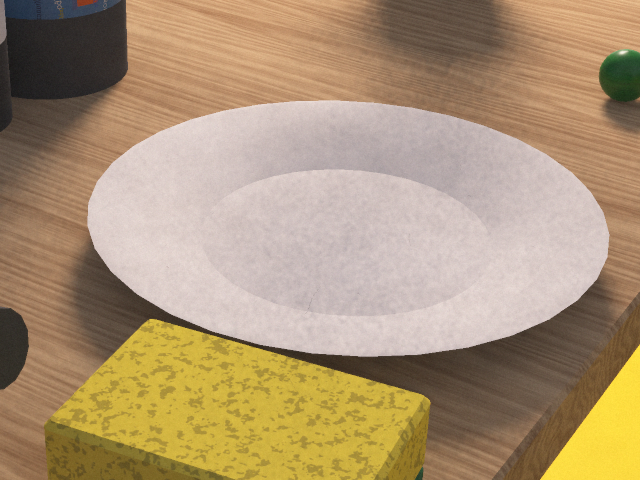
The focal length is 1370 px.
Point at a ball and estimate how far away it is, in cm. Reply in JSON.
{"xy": [621, 75], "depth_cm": 65.5}
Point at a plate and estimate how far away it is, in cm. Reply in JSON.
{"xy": [348, 228], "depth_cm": 54.3}
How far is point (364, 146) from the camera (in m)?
0.59
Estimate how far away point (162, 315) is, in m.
0.49
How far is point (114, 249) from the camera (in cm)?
49.8
